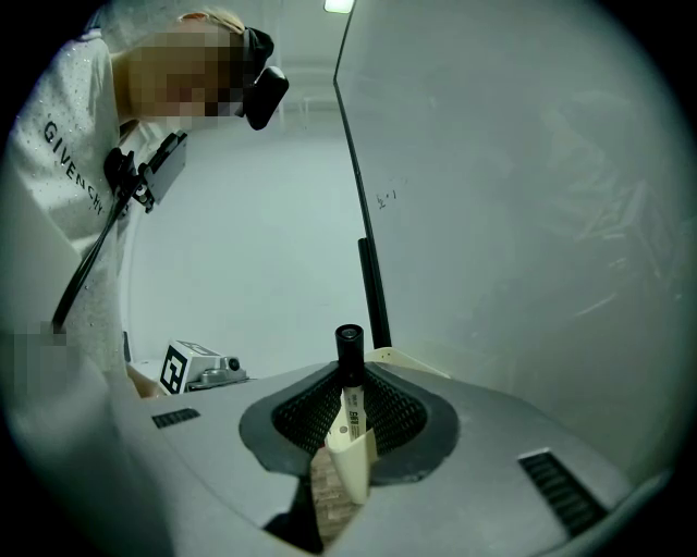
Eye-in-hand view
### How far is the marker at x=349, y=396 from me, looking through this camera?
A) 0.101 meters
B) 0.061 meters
A

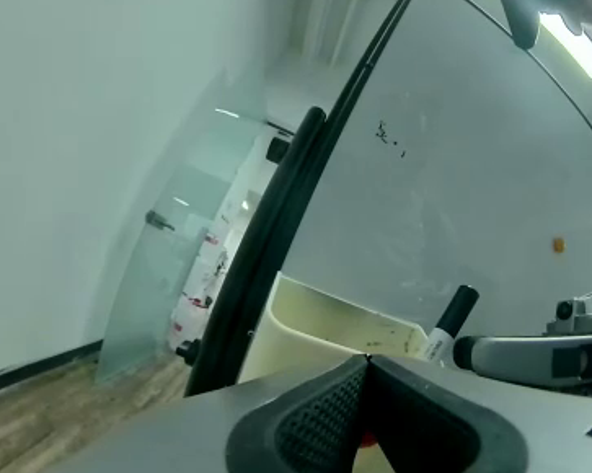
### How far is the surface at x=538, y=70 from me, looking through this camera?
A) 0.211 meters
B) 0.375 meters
B

